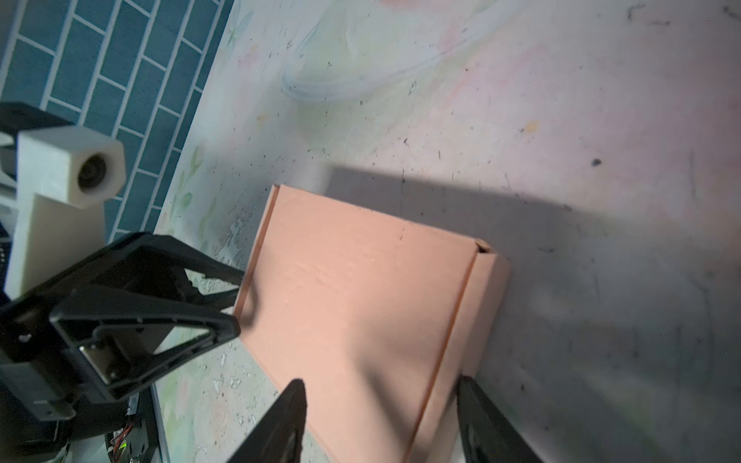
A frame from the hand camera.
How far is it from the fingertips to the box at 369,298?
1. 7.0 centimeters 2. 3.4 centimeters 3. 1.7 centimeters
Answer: 2.
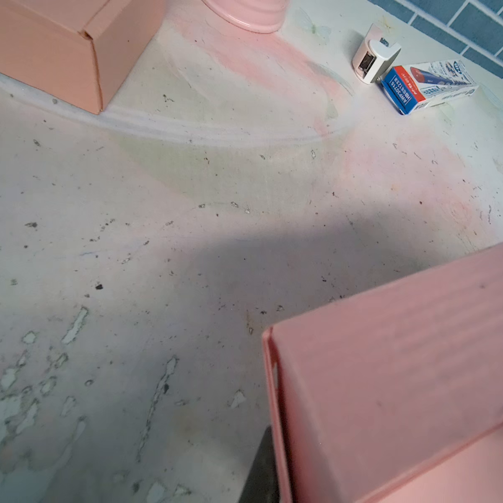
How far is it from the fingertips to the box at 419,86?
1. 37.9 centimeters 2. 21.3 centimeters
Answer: 1.
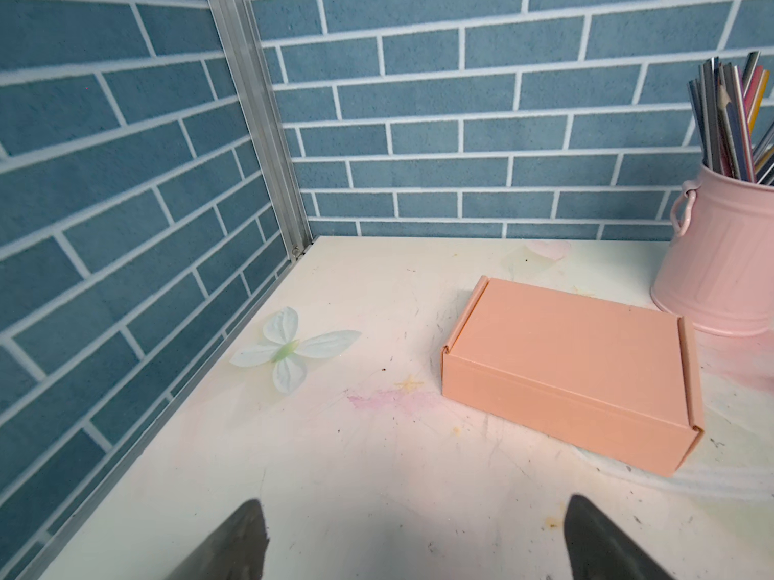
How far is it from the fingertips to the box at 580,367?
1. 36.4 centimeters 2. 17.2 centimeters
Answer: 2.
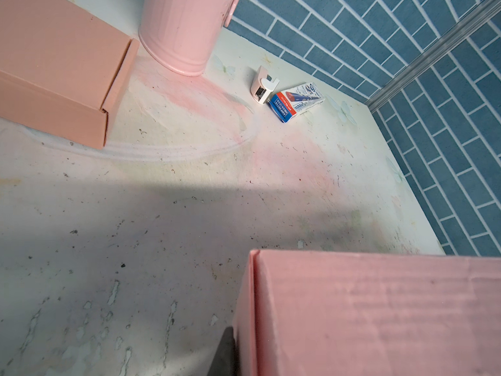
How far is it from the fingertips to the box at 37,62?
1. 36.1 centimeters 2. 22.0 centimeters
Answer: 2.
